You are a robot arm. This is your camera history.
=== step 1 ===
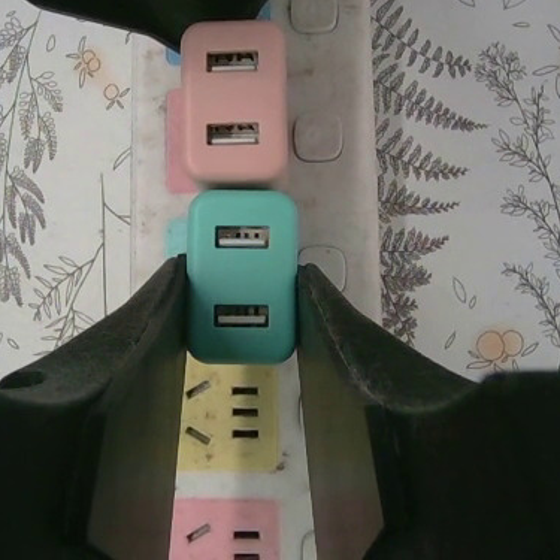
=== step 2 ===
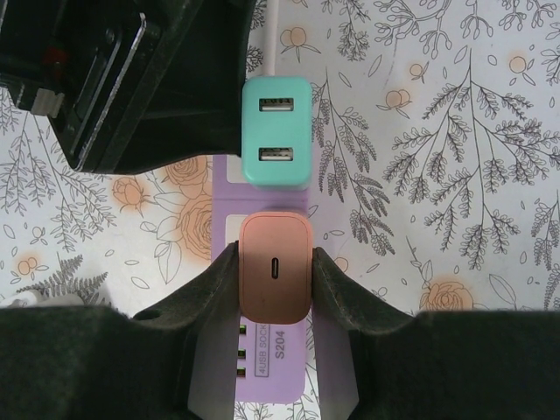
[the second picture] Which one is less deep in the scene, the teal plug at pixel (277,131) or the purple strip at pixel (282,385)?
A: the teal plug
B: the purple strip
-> A
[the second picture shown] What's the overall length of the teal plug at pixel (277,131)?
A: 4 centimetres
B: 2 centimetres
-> A
